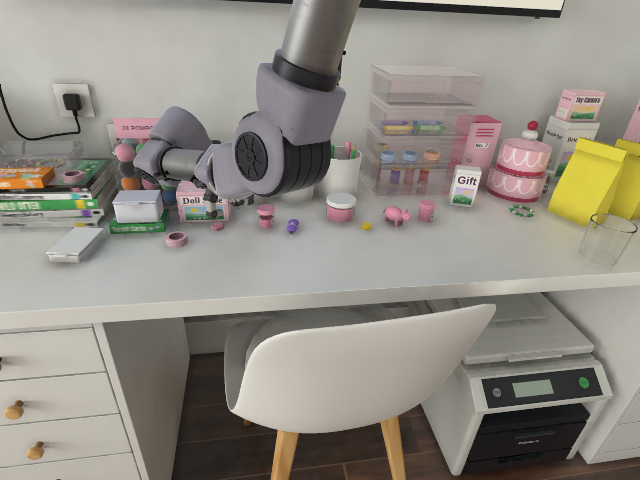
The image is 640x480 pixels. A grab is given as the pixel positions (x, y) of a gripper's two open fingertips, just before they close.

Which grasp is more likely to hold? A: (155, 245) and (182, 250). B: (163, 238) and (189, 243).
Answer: B

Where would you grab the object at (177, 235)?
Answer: [[160, 243], [193, 239]]

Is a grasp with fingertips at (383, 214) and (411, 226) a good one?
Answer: Yes

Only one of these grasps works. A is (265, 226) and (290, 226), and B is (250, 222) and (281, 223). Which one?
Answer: B

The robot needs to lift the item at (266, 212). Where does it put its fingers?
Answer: [[254, 220], [278, 220]]

